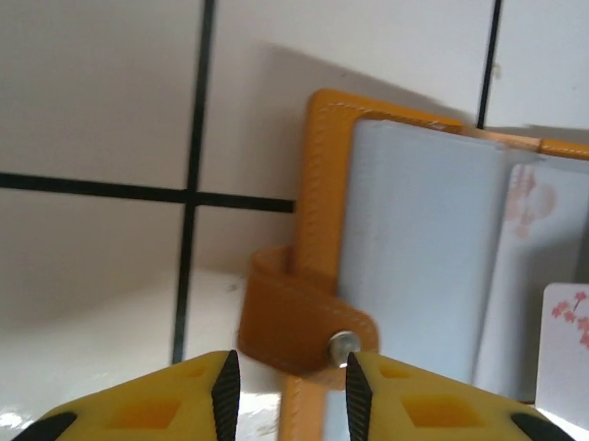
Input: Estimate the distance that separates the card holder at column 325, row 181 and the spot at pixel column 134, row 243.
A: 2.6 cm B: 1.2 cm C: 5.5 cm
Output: C: 5.5 cm
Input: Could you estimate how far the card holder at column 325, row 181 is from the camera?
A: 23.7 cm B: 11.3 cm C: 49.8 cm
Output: B: 11.3 cm
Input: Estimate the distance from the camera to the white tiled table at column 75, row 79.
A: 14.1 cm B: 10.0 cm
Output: B: 10.0 cm
